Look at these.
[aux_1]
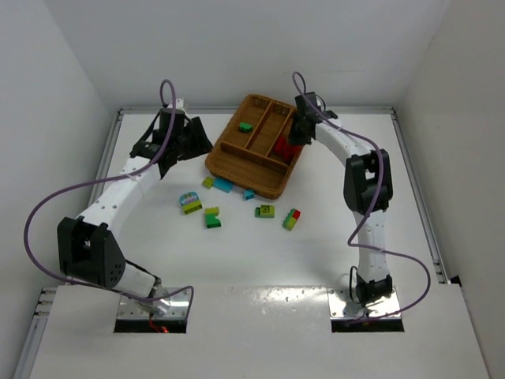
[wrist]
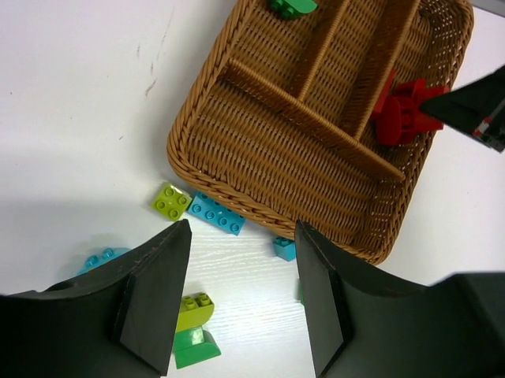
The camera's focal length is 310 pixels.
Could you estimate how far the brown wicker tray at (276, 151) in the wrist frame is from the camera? Roughly 374 millimeters.
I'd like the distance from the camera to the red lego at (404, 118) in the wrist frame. Maybe 401 millimeters.
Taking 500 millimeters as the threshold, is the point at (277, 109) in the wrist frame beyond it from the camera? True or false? False
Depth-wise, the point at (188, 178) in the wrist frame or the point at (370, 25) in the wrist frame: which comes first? The point at (188, 178) in the wrist frame, it seems.
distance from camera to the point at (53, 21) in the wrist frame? 292 millimeters or so.
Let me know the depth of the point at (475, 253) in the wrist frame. Roughly 525 millimeters from the viewpoint.
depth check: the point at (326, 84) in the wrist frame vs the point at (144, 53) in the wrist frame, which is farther The point at (326, 84) in the wrist frame is further.
